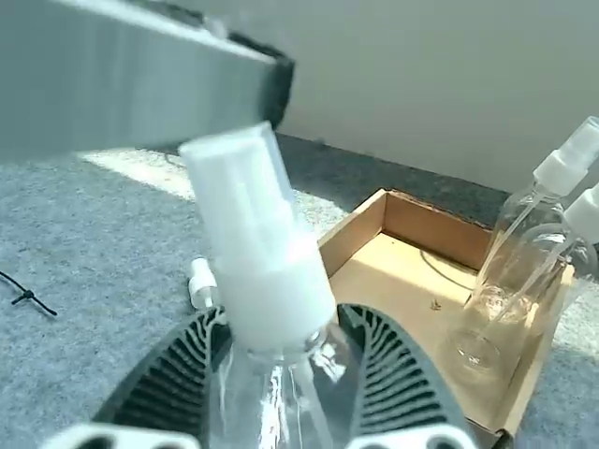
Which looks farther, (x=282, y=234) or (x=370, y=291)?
(x=370, y=291)

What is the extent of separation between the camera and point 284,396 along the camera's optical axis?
0.10m

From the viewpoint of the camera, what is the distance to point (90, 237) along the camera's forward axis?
1.213 ft

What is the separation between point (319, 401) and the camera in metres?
0.10

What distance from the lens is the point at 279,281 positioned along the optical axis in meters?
0.10

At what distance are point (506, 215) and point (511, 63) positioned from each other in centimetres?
17.9

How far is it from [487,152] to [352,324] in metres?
0.37

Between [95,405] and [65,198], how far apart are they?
0.24 meters

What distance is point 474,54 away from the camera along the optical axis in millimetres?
385

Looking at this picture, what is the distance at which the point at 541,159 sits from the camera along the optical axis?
406 mm

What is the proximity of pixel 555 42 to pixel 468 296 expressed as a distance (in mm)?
224

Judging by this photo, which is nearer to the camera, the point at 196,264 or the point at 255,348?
the point at 255,348

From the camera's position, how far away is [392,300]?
314 mm

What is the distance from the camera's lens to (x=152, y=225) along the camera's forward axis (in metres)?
0.38

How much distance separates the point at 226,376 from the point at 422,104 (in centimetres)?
39.1

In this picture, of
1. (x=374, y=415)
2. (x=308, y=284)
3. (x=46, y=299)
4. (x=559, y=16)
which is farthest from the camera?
(x=559, y=16)

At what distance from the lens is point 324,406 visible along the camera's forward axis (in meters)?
0.10

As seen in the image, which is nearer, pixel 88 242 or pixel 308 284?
pixel 308 284

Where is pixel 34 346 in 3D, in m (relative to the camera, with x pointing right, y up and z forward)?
(-0.182, -0.080, 0.279)

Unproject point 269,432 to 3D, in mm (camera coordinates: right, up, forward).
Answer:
(-10, -49, 99)

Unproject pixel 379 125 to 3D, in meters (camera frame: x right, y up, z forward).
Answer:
(0.077, 0.110, 0.467)

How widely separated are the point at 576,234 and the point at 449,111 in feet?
0.76

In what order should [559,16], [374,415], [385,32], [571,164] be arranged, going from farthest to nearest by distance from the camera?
[385,32] → [559,16] → [571,164] → [374,415]
